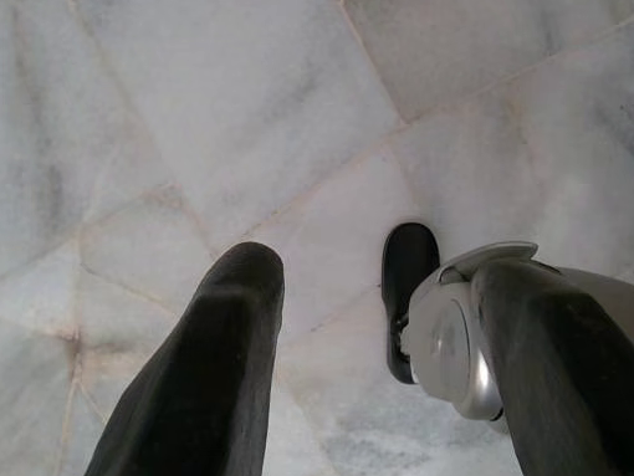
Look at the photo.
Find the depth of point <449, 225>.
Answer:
24.2 inches, roughly.
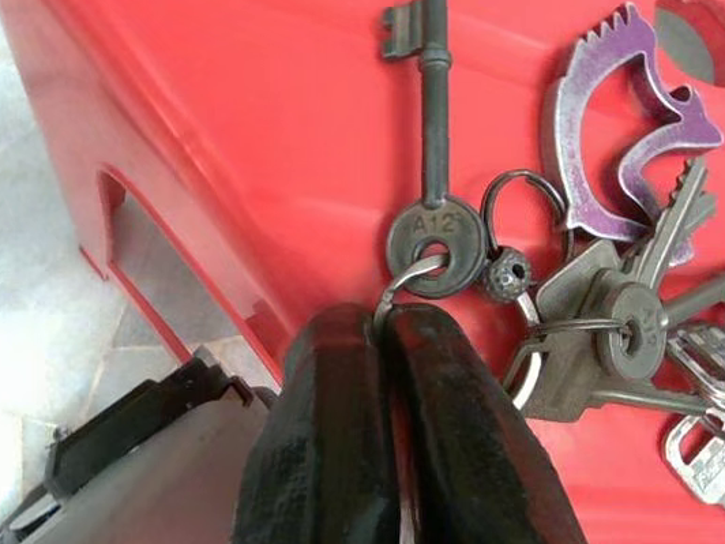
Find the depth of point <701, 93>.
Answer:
5.9 inches, roughly.
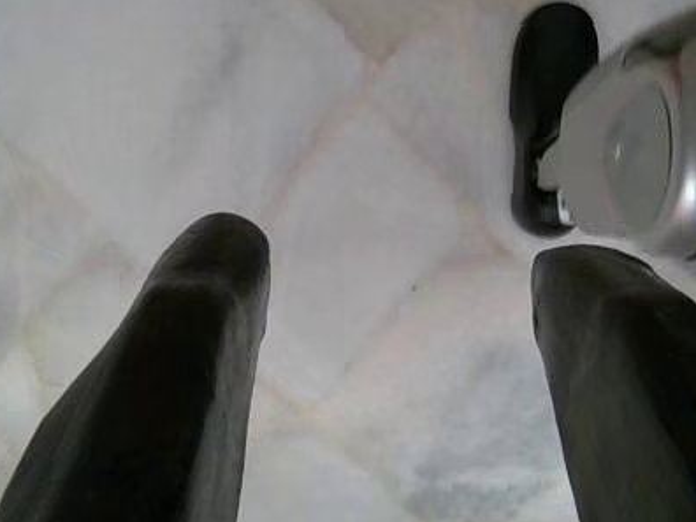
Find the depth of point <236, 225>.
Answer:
3.9 inches, roughly.
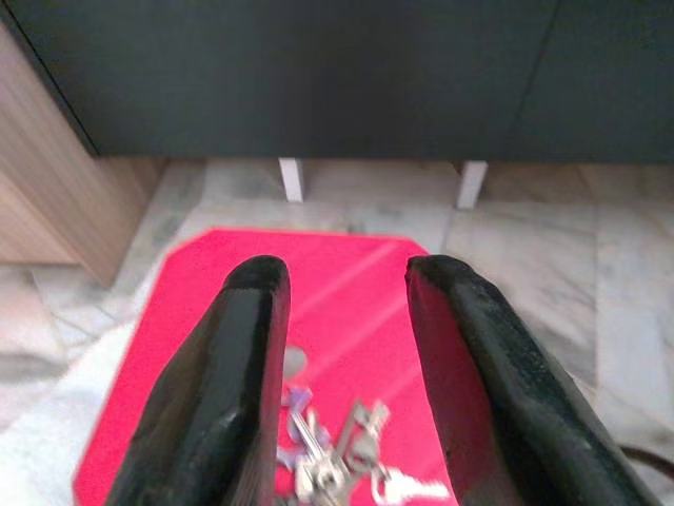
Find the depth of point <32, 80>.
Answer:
26.7 inches, roughly.
